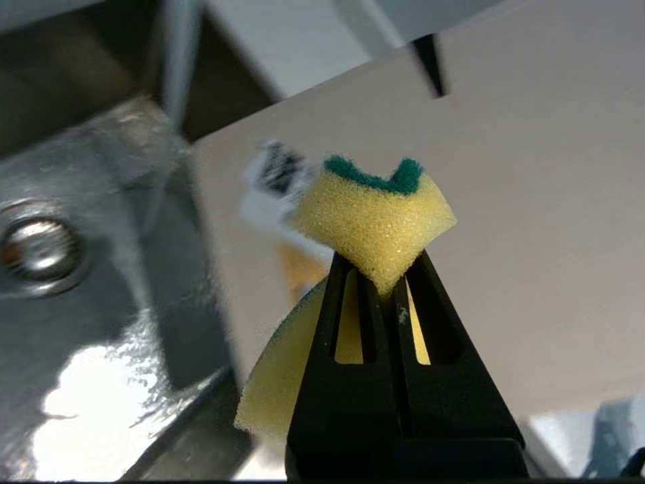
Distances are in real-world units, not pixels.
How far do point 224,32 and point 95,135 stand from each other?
0.22m

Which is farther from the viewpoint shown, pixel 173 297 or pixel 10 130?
pixel 173 297

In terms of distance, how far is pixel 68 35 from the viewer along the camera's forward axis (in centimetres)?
40.6

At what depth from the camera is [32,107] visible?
46.7 centimetres

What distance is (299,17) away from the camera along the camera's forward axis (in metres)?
0.53

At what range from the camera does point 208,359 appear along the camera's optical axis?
22.55 inches

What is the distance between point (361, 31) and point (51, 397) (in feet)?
1.85

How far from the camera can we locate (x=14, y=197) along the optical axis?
0.51m

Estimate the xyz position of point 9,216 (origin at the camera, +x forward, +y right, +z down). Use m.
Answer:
(0.508, -0.356, -0.029)

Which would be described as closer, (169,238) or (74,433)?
(74,433)

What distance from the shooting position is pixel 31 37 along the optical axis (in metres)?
0.38

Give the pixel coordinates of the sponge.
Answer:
(375,222)

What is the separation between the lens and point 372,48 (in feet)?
1.83

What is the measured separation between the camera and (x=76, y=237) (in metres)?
0.53

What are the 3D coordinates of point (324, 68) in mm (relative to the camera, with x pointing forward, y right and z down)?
(526, 4, -208)

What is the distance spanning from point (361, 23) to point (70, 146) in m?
0.40
